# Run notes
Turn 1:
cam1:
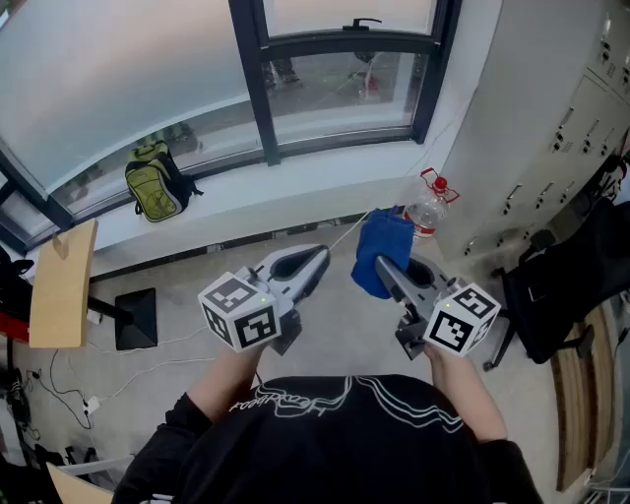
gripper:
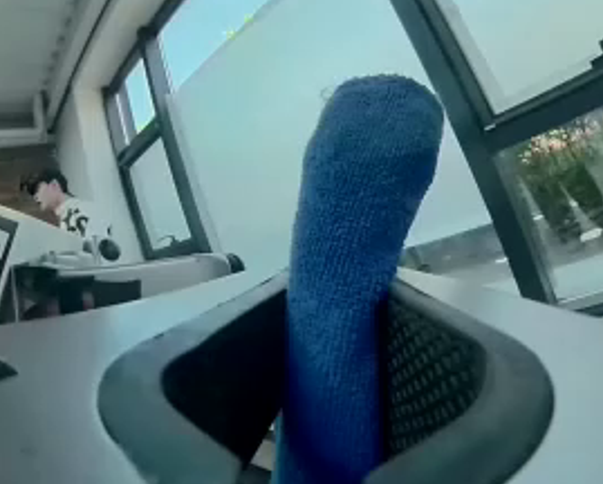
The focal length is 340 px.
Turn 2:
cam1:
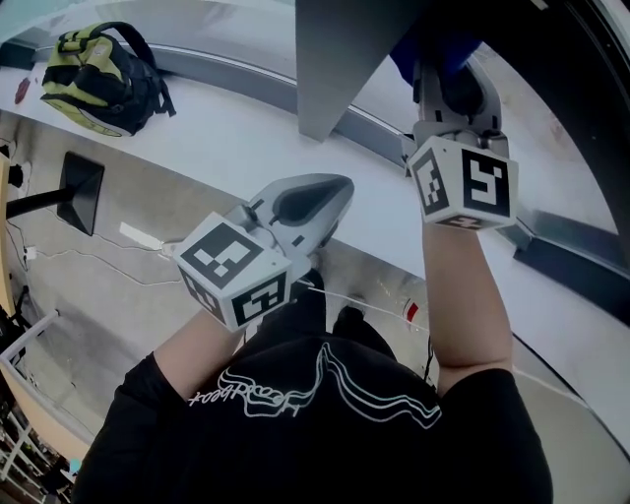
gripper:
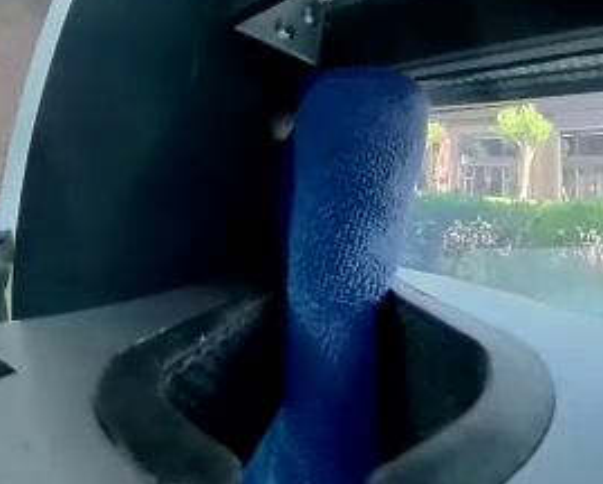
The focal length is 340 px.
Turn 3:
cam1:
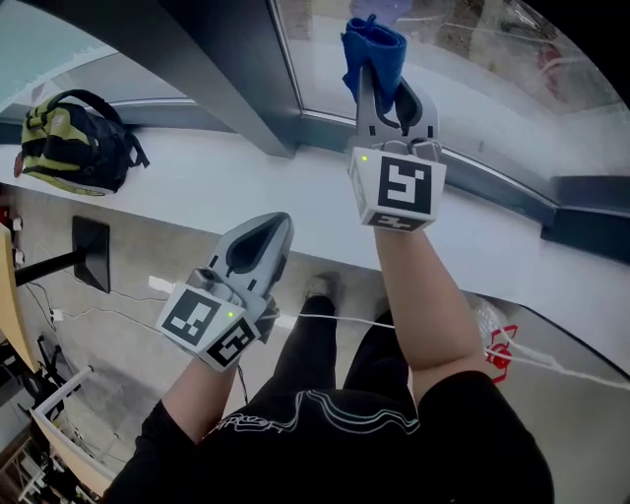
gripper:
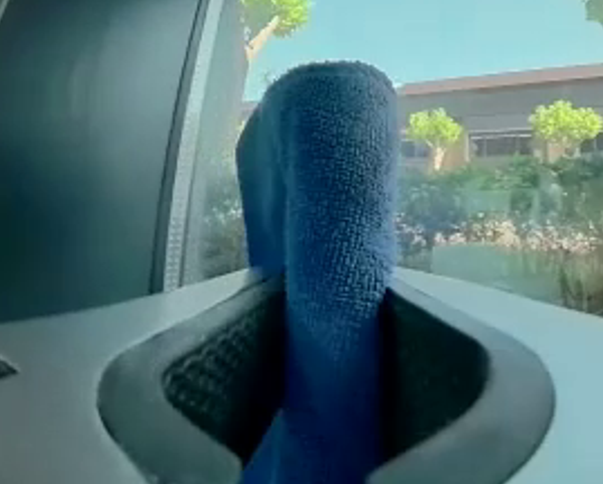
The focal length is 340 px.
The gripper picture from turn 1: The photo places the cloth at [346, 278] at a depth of 9.1 cm.
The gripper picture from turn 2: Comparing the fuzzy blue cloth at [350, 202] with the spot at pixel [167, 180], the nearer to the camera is the fuzzy blue cloth at [350, 202].
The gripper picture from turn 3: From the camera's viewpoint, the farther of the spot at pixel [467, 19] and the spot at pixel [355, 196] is the spot at pixel [467, 19].
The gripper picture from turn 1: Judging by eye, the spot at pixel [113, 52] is 217.7 cm from the camera.
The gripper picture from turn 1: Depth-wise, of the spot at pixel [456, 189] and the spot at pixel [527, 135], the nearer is the spot at pixel [527, 135].
